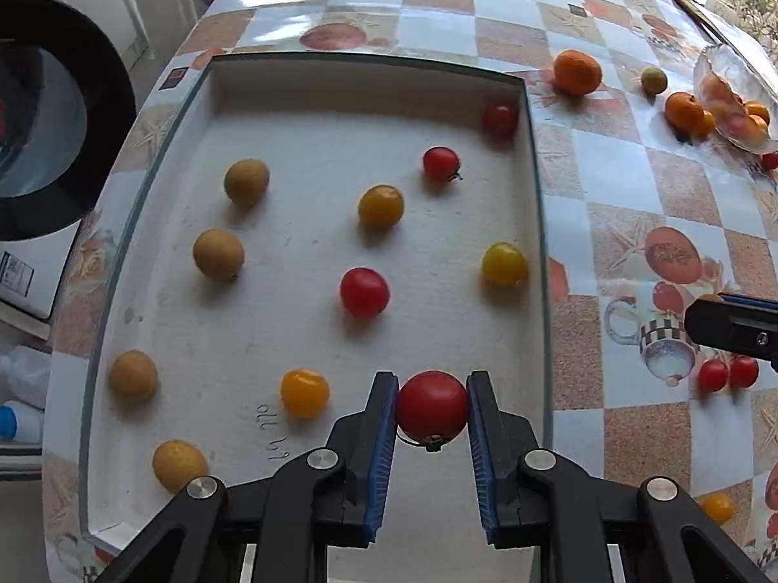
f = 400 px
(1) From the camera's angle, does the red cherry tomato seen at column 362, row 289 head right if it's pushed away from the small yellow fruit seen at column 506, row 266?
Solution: no
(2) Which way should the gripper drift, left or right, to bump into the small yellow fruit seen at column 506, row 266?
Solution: right
